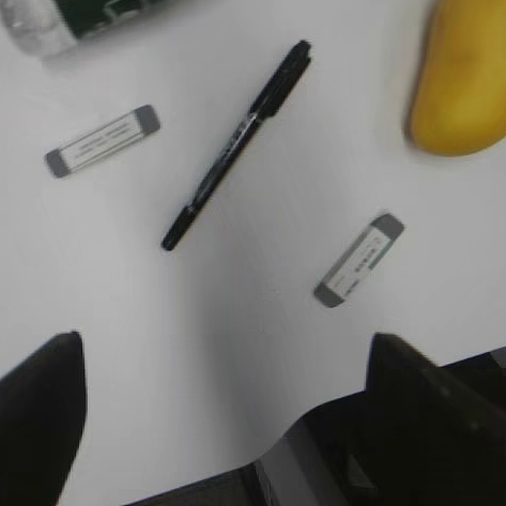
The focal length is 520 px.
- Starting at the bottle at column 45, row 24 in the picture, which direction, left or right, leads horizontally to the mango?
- Right
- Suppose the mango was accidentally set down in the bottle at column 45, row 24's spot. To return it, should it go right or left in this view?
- Right
